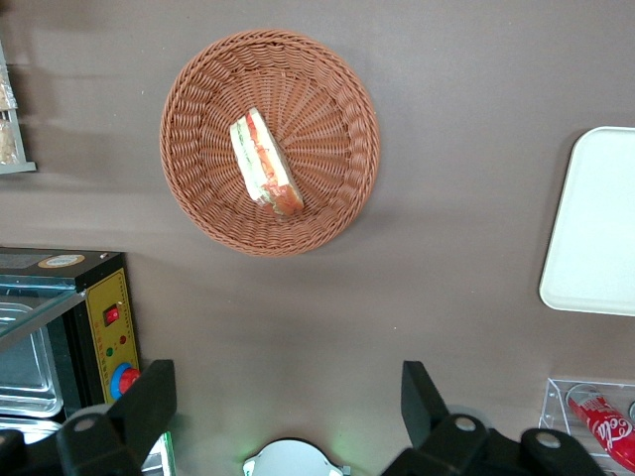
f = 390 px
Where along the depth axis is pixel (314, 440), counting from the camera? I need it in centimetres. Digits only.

71

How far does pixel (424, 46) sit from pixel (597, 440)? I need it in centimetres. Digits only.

60

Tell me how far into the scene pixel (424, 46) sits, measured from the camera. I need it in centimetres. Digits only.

50

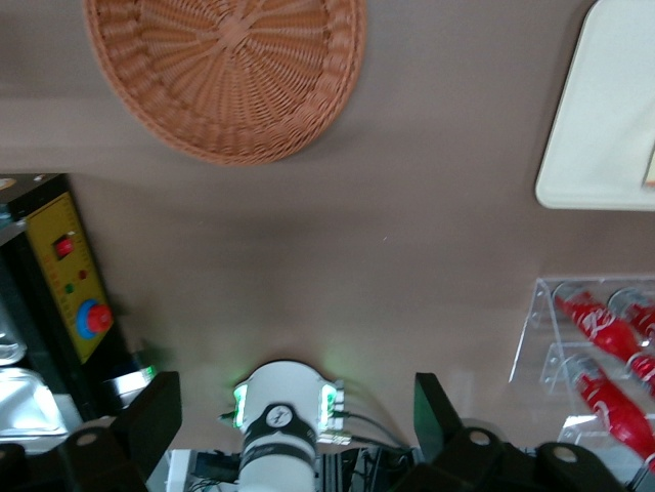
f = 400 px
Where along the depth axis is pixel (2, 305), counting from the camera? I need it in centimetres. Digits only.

51

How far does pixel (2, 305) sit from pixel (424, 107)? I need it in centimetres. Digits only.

60

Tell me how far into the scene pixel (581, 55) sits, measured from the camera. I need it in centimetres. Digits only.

48

